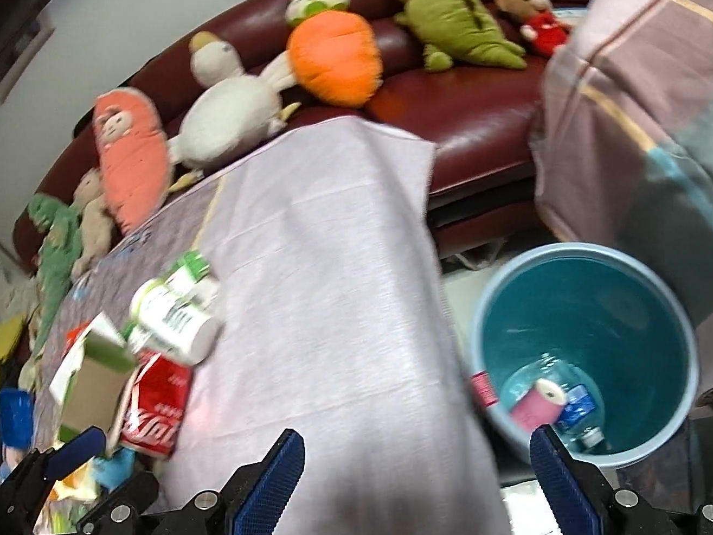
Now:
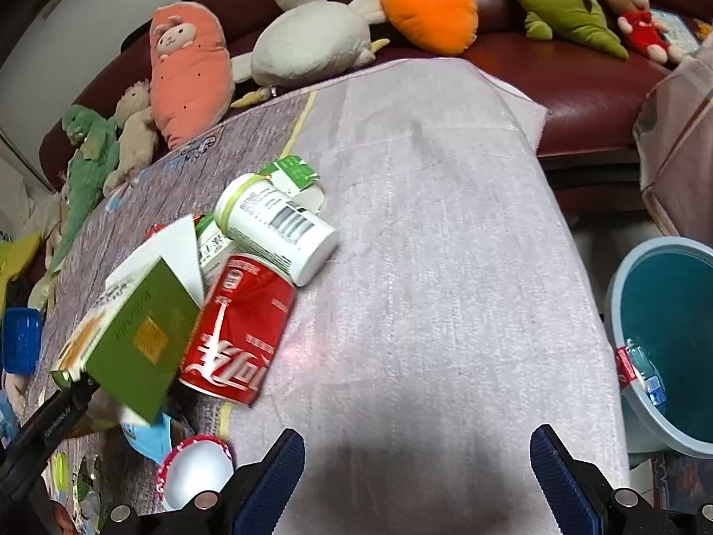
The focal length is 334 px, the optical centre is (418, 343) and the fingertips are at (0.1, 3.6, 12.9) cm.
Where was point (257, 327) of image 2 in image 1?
[163, 398]
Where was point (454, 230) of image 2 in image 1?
[300, 299]
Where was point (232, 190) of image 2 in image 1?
[141, 293]
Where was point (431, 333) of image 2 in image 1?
[276, 391]
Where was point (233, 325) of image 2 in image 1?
[145, 399]
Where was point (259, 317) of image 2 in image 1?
[162, 391]
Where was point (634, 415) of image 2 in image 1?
[499, 435]
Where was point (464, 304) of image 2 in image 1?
[301, 363]
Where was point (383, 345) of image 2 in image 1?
[245, 405]
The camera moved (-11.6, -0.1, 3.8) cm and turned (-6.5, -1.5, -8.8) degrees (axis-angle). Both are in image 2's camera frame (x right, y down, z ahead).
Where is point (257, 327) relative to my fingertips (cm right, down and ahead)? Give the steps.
Same point in image 1: (163, 398)
Lens distortion: too large to triangulate
Estimated depth ~ 20.0 cm
Right of the camera ~ -10.5 cm
Down from the camera ~ -1.0 cm
From the fingertips = (right, down, depth) - fingertips = (-10.5, -1.0, 20.0) - (0.1, 3.6, 12.9) = (-10.6, -4.6, 7.1) cm
Between the fingers? no
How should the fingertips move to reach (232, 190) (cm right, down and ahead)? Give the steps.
Same point in image 1: (141, 293)
Lens distortion: too large to triangulate
Estimated depth ~ 19.3 cm
Right of the camera ~ -13.2 cm
Down from the camera ~ -10.9 cm
From the fingertips = (right, down, depth) - fingertips = (-13.2, -10.9, 19.3) - (0.1, 3.6, 12.9) = (-13.3, -14.5, 6.4) cm
Between the fingers? no
